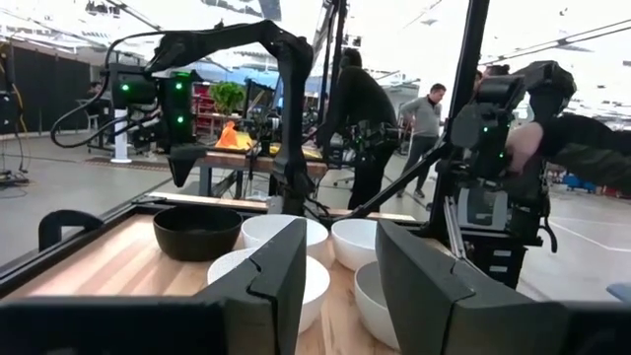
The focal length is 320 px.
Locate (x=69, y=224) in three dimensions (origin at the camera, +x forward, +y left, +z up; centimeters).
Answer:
(57.7, 45.3, -8.1)

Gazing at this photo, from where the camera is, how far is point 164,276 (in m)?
0.495

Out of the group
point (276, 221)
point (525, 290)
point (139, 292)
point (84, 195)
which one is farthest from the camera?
point (84, 195)

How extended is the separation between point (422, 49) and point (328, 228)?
4.300 m

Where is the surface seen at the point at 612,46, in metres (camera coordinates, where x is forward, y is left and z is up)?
(3.919, -3.660, 1.652)

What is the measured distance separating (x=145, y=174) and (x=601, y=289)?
5264 mm

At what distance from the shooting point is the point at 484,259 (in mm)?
814

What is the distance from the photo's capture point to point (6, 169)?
12.243 feet

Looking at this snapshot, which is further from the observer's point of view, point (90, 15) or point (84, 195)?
point (90, 15)

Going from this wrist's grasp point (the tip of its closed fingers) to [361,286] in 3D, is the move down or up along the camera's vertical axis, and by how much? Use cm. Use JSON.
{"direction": "down", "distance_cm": 13.4}

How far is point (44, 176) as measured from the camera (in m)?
3.879

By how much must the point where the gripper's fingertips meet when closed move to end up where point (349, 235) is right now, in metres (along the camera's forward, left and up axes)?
(0.552, -0.056, -0.095)

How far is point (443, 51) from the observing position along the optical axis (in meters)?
4.247

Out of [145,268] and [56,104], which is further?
[56,104]

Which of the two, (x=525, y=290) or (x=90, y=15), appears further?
(x=90, y=15)

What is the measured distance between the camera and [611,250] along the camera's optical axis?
346.4cm

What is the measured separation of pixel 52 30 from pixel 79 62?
21.00 inches

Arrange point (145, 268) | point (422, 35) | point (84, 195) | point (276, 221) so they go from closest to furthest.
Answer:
point (145, 268) → point (276, 221) → point (84, 195) → point (422, 35)

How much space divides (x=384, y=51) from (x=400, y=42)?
0.251 metres

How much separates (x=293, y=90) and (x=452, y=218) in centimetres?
47.2

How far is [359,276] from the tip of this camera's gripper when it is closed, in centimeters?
37.0

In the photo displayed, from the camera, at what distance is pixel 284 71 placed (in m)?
0.657

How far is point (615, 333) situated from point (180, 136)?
0.630m

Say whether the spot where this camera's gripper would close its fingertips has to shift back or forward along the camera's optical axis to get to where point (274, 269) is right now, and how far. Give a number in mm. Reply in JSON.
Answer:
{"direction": "back", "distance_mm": 40}

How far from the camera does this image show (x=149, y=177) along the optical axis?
171.73 inches

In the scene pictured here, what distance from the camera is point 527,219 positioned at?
82.4 centimetres

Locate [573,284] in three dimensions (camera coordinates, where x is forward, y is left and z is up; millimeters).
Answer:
(2570, -2085, -850)
